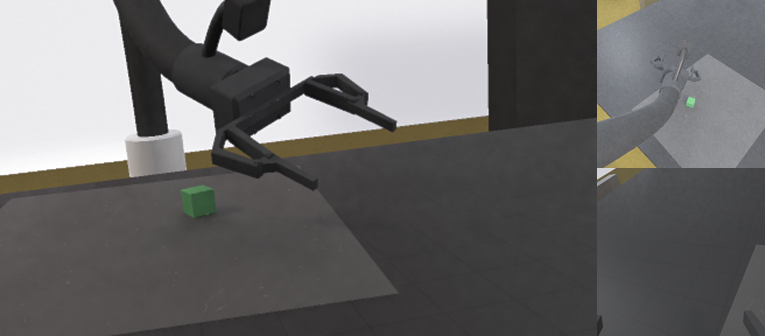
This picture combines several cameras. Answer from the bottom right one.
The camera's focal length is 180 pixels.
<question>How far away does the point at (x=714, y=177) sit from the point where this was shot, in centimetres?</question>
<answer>Roughly 47.7 cm.</answer>
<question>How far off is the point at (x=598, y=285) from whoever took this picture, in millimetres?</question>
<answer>276 mm from the camera.</answer>
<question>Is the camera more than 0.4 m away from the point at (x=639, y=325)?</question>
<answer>no</answer>
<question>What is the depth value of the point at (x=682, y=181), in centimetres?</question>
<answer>Its depth is about 51.8 cm.</answer>
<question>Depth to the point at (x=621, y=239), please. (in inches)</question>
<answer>Approximately 14.3 in.</answer>
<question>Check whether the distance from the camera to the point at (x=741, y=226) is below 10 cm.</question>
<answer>no</answer>
